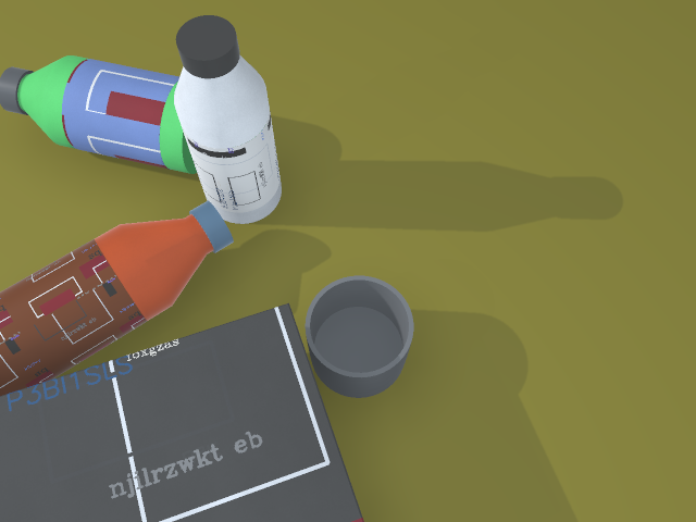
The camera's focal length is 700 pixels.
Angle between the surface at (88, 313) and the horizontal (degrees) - 43°
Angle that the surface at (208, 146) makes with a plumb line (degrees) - 0°
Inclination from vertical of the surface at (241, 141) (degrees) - 1°
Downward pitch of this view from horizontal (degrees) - 64°
